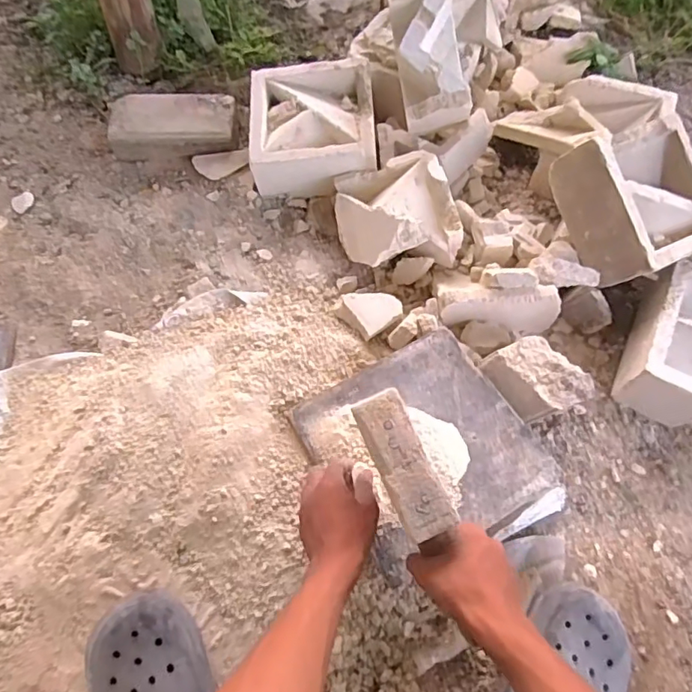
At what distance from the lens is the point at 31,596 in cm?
60.2

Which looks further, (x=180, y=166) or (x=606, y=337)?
(x=180, y=166)

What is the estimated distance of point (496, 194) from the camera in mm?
971

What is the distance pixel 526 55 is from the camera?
1044mm

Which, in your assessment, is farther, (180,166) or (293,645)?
(180,166)

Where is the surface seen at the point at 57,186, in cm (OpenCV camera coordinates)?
(-48.9, -27.1, 93.0)

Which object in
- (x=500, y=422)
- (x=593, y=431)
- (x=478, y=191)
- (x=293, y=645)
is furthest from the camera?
(x=478, y=191)

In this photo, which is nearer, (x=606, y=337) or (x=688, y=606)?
(x=688, y=606)

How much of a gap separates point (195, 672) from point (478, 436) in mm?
400

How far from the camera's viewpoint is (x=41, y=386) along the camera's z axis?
29.70 inches

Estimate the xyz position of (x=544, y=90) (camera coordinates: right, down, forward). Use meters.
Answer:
(0.366, -0.472, 1.013)

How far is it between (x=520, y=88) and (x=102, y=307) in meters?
0.823

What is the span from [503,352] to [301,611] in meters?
0.438

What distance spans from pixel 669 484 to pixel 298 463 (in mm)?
496

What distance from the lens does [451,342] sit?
0.734 metres

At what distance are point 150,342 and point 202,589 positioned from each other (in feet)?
1.093

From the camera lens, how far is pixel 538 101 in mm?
1008

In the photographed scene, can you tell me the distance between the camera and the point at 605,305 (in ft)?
2.565

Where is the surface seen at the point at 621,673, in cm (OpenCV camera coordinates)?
(28.9, 34.4, 57.6)

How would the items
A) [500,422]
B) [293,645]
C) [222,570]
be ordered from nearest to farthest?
1. [293,645]
2. [222,570]
3. [500,422]

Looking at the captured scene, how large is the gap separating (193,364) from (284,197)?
35.5 centimetres

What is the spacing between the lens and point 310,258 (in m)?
0.857

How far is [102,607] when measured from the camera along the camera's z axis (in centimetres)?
59.4
